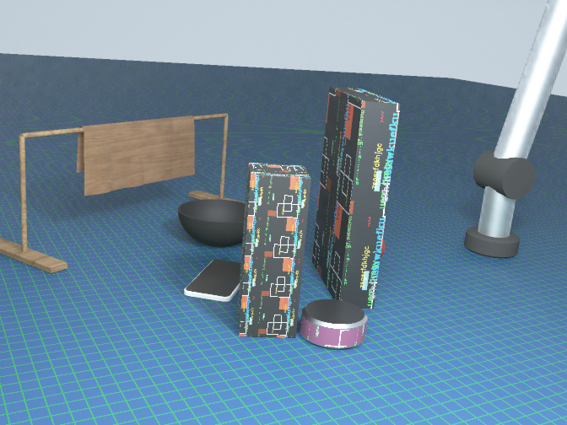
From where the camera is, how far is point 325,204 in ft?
3.43

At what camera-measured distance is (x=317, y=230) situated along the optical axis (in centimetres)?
109.1

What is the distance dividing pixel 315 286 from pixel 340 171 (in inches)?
7.36

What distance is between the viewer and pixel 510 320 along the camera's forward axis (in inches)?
37.55

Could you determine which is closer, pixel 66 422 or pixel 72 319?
pixel 66 422

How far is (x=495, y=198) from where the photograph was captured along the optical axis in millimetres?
1220

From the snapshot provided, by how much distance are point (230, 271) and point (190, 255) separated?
0.369ft

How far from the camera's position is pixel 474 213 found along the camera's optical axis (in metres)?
1.53

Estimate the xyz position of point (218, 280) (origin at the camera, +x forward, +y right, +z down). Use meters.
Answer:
(0.991, -0.096, 0.102)

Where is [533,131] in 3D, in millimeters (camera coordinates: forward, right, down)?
(1194, 456, -147)

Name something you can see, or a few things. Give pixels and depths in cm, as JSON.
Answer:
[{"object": "bowl", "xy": [213, 212], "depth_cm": 124.1}, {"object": "phone", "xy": [216, 282], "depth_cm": 98.4}, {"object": "box", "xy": [272, 250], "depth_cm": 80.9}]

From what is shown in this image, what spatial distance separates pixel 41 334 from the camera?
2.636ft

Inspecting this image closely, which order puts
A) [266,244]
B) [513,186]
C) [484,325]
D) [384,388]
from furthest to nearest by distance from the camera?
1. [513,186]
2. [484,325]
3. [266,244]
4. [384,388]

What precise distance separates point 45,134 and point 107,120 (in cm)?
141.0

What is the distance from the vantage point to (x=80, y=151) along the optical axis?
42.95 inches

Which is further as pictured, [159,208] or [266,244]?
[159,208]

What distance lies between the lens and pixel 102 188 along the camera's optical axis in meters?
1.12

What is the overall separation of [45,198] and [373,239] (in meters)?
0.76
